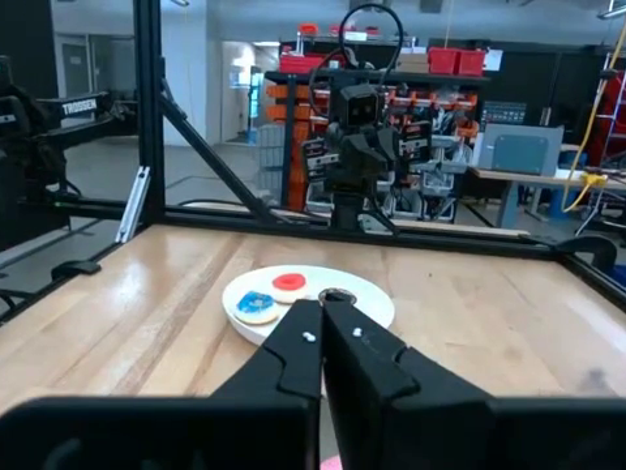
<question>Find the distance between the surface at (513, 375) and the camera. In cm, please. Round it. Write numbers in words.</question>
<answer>Forty-one centimetres</answer>
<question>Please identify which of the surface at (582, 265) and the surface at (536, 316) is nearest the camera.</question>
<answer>The surface at (536, 316)</answer>
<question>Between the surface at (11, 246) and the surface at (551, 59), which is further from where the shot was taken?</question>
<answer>The surface at (551, 59)</answer>
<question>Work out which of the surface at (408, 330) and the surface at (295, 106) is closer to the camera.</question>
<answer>The surface at (408, 330)</answer>
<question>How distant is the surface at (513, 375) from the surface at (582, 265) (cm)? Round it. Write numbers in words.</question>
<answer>Thirty-five centimetres</answer>
